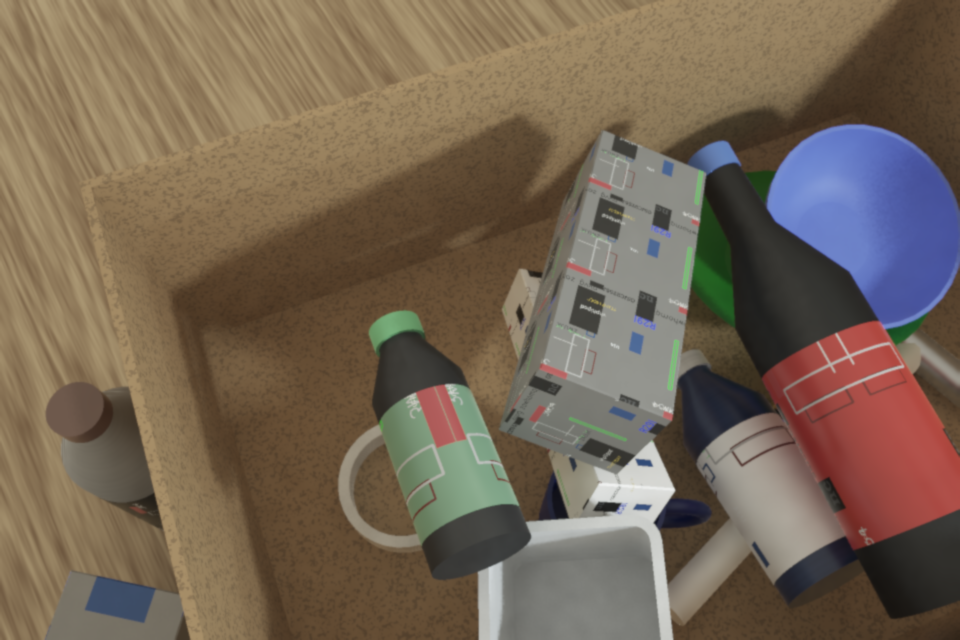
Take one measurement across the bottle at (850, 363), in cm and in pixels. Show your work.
Actual span ≈ 7.3 cm
Endpoints: (775, 404), (891, 342)
Apparent span = sqrt((891 - 775)^2 + (404 - 342)^2) = 132 px
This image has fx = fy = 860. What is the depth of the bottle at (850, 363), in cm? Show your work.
Depth = focal length * actual span / apparent span = 860 * 7.3 / 132 = 47.6 cm
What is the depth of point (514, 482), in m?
0.63
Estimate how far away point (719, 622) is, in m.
0.59
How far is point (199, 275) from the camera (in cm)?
59.3
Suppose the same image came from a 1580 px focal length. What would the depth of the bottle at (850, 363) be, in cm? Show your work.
Depth = focal length * actual span / apparent span = 1580 * 7.3 / 132 = 87.4 cm
